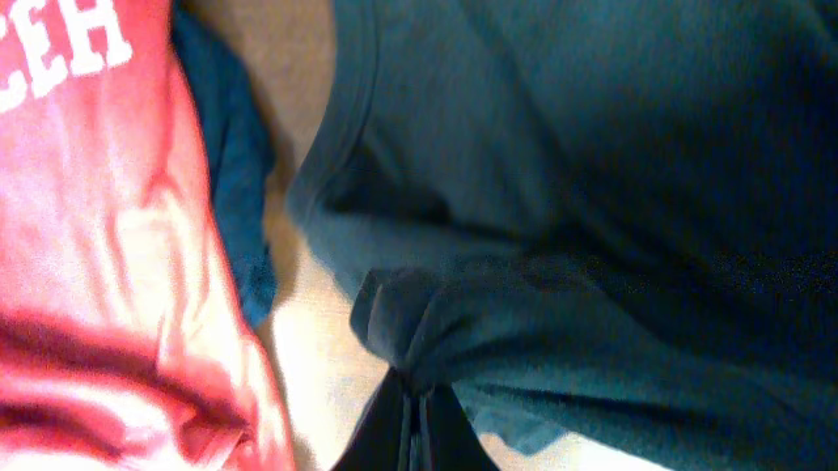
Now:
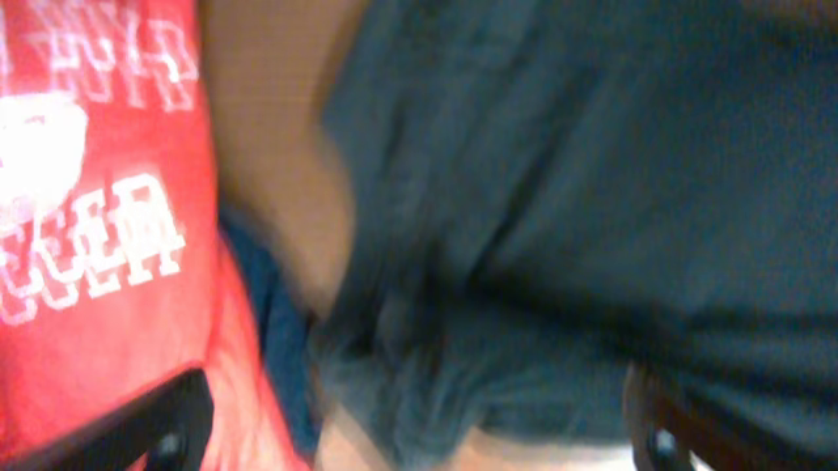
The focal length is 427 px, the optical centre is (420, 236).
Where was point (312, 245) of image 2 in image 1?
[280, 77]
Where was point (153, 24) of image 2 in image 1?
out of view
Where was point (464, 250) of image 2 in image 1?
[455, 88]
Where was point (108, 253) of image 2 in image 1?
[48, 67]
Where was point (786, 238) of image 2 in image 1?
out of view
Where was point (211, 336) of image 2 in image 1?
[156, 170]
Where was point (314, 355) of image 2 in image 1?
[275, 212]
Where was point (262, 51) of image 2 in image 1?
out of view
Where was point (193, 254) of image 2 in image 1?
[139, 61]
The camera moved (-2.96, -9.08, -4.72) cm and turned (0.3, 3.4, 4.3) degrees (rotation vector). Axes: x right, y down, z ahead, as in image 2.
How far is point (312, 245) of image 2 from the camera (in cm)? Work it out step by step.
In image 1: (280, 77)
Lens distortion: small
Corrected for the turn = (280, 77) rotated by (-0.3, -3.4, -4.3) degrees = (240, 88)
Disparity in y = 88 - 245 = -157 px
Pixels from centre = 88 - 236 = -148 px
Depth = (focal length · move down - pixels from centre · move ahead) / disparity = (427 · (-9.08) - (-148) · (-4.72)) / (-157) = (-3877.16 - 698.56) / (-157) = -4575.72 / (-157) = 29.1 cm
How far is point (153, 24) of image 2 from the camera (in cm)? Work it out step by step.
In image 1: out of view, so can't triangulate
Estimated depth ≈ 25.3 cm
